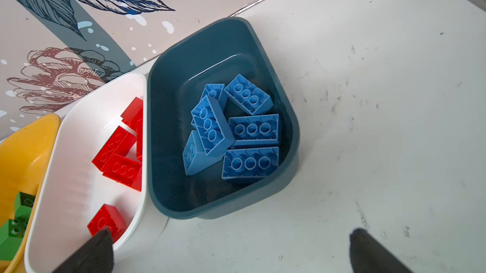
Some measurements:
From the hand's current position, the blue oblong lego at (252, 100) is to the right.
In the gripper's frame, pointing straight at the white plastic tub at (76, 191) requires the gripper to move down.
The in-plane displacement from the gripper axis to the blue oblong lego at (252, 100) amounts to 3.0 cm right and 4.7 cm down.
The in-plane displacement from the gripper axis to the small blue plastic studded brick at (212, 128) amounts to 1.9 cm left and 6.1 cm down.
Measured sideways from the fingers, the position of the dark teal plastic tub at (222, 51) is 1.1 cm left.
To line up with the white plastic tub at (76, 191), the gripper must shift left.
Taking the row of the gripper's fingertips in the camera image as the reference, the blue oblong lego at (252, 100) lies above it.
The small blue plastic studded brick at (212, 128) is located 18.8 cm from the end effector's fingertips.
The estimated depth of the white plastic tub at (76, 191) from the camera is 34.5 cm.
